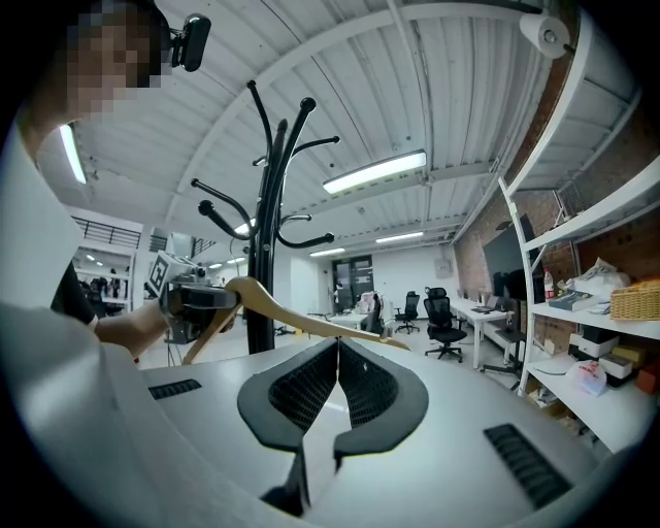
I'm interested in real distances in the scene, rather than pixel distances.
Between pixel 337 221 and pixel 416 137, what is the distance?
8.161 feet

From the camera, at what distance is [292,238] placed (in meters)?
4.751

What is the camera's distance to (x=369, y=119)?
1233mm

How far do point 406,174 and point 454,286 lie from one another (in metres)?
3.910

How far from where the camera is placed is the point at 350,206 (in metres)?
2.816

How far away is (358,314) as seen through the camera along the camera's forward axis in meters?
3.104

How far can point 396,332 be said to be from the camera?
392.0cm

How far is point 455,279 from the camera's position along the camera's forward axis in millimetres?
4131

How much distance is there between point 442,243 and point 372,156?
4013mm

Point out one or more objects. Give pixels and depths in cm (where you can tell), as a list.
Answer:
- hanger (285, 311)
- rack (269, 205): 26.5 cm

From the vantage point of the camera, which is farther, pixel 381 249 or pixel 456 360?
pixel 381 249

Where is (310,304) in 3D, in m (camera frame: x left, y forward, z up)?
(0.774, 4.668, -1.300)

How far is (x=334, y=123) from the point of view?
1294 millimetres

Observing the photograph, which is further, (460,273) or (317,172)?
(460,273)

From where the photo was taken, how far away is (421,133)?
4.368 feet

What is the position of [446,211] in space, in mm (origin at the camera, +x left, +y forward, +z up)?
(-2635, 3183, 1219)

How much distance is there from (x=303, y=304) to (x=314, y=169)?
366.7cm

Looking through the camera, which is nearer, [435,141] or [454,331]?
[435,141]
